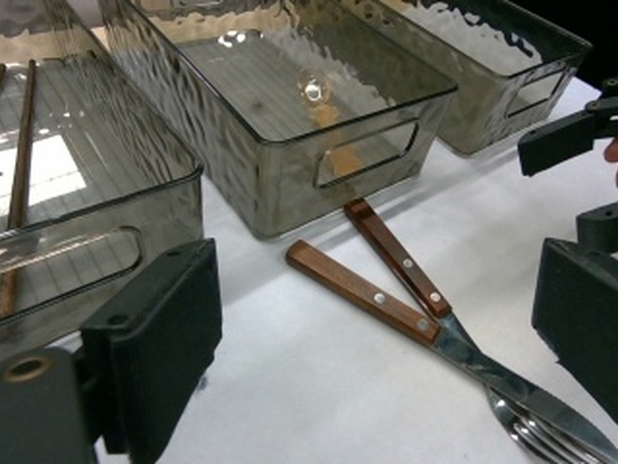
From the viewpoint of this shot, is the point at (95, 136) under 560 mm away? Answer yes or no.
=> yes
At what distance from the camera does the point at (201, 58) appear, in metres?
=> 0.396
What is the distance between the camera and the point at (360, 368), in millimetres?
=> 216
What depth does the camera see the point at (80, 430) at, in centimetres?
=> 5.2
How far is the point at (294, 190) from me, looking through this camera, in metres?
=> 0.243
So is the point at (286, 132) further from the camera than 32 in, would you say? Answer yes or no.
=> no
